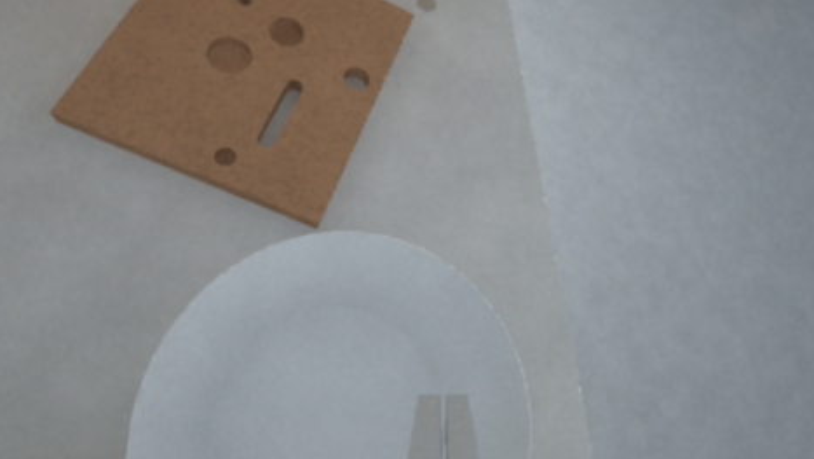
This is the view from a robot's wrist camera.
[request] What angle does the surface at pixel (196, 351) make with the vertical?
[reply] 17 degrees.
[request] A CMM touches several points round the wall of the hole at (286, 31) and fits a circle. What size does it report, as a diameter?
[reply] 0.027 m.
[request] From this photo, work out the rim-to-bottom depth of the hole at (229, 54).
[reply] 0.009 m.
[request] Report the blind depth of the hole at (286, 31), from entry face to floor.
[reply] 0.013 m.
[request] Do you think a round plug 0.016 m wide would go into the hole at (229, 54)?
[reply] Yes.
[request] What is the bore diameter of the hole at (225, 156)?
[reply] 0.014 m.
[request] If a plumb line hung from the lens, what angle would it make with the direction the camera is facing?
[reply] 23 degrees.
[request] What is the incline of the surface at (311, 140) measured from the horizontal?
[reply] 0 degrees.
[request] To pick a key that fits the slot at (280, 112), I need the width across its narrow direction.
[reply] 0.013 m.
